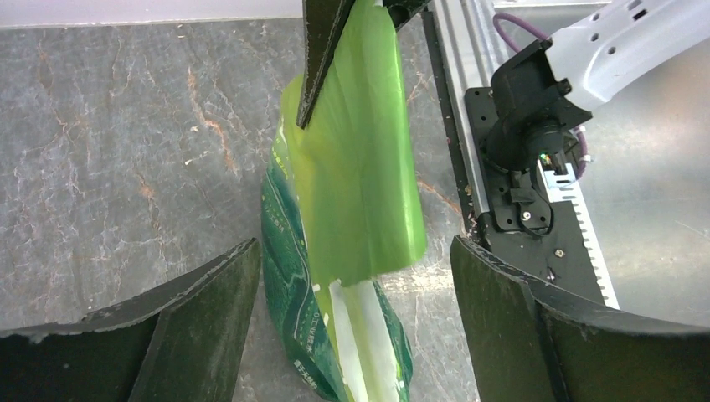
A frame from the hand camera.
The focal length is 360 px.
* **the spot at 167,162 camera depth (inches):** 17.3
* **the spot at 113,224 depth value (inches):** 16.0
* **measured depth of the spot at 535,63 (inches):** 12.9
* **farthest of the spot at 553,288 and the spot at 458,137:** spot at 458,137
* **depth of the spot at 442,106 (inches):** 19.2
